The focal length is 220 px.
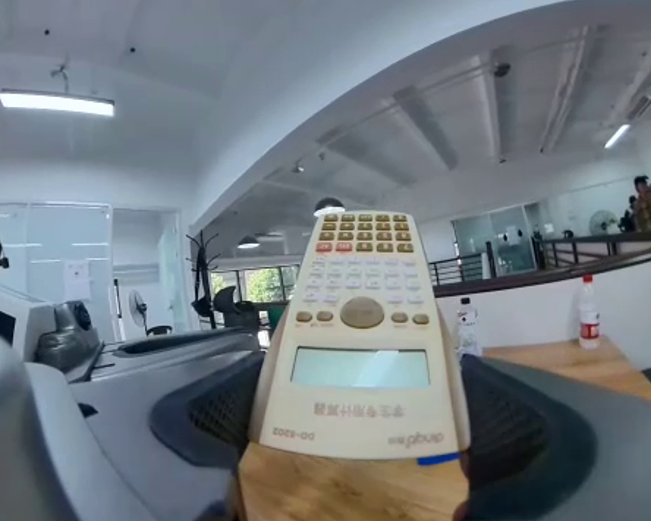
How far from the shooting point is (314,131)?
1.379 m

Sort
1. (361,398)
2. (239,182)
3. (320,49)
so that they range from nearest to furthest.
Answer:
(361,398), (320,49), (239,182)

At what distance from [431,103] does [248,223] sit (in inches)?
196.00

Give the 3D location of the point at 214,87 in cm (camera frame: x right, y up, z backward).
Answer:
(-139.7, 202.5, -215.9)

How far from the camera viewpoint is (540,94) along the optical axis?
1.910 metres

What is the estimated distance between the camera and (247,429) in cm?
7.1

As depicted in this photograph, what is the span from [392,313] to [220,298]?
1.540m

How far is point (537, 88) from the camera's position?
1.825 meters

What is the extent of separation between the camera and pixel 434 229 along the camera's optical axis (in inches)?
205.18

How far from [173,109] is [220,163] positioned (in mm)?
1238

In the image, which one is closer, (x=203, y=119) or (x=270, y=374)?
(x=270, y=374)

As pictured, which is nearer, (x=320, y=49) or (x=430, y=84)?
(x=320, y=49)

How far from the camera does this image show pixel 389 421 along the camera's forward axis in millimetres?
61

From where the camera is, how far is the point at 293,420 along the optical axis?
0.215ft

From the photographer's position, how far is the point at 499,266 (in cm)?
418.6

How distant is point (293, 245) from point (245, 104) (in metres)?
4.577

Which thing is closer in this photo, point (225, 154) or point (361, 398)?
point (361, 398)

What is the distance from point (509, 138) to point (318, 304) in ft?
17.460

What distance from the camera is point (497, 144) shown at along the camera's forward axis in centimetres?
339.7

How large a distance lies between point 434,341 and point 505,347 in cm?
78.9

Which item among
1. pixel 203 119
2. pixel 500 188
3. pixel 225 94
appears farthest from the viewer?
pixel 500 188

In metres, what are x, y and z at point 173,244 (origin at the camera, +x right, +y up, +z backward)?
(-2.228, 0.217, -3.015)

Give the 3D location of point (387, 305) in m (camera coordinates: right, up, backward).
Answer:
(0.027, -0.020, -0.093)
